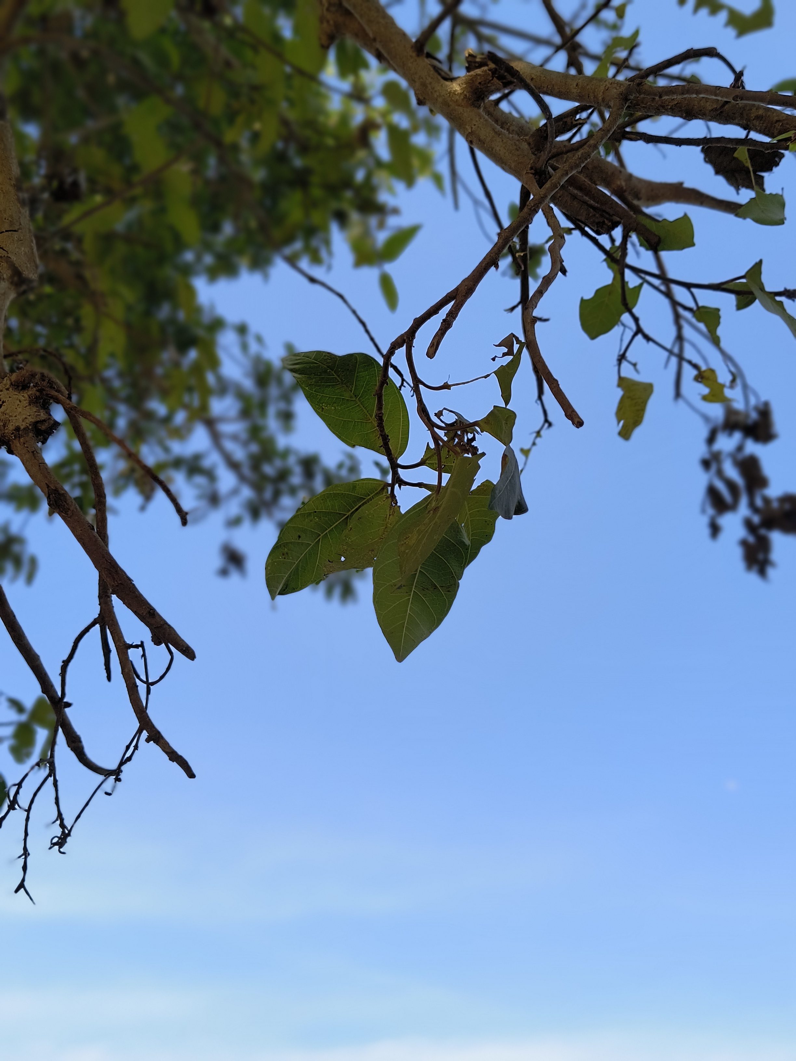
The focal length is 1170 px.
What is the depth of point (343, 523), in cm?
72.0
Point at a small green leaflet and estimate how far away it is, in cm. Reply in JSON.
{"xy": [418, 588], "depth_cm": 69.6}
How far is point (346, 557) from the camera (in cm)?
71.9
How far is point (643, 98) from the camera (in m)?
0.675
